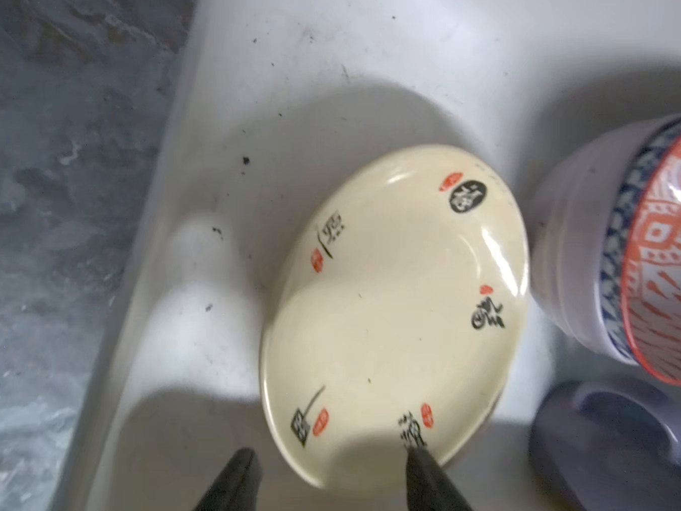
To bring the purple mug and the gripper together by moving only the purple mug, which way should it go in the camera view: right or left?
left
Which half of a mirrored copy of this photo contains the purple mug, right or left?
left
